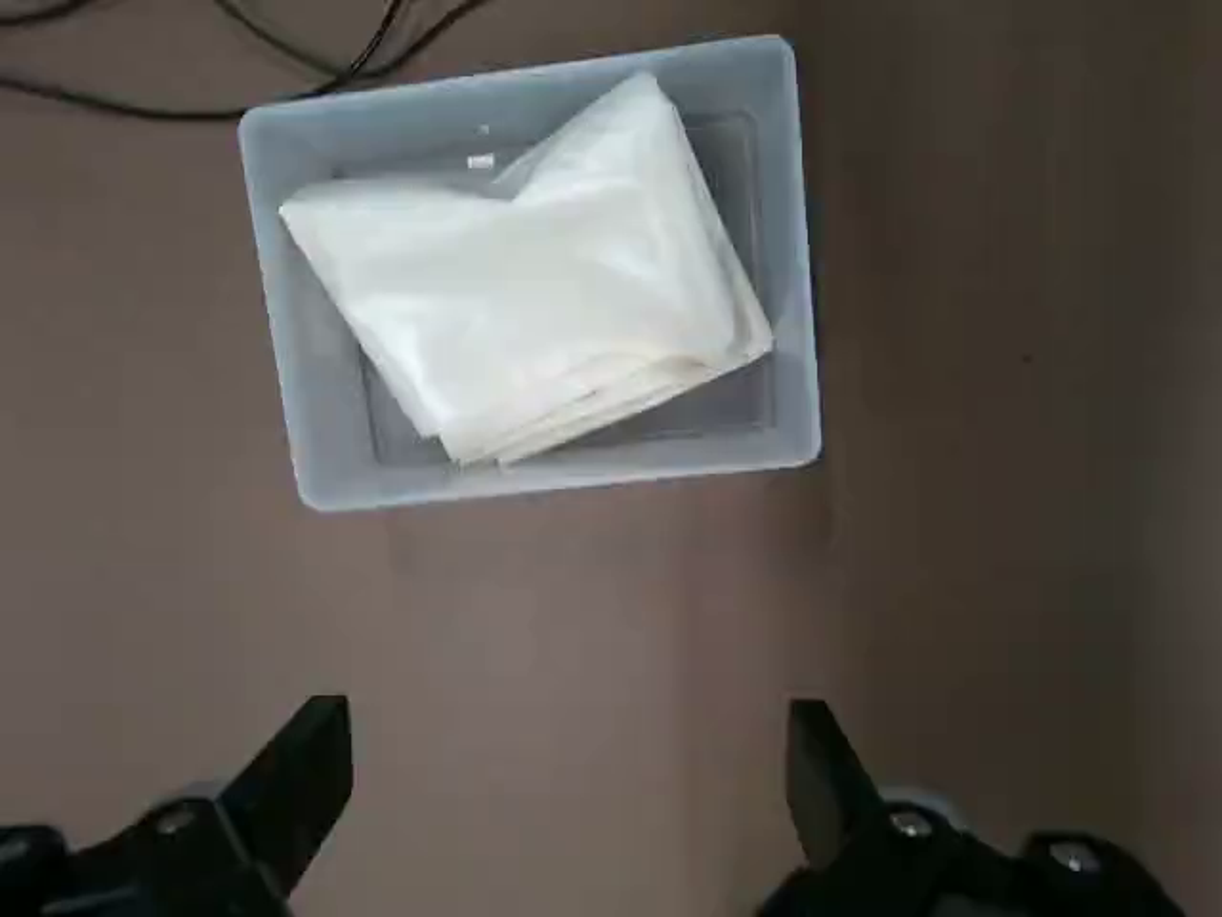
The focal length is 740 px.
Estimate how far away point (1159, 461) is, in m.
0.521
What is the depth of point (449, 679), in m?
0.583
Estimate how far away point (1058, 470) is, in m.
0.527
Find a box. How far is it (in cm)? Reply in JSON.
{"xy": [753, 421], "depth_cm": 53.8}
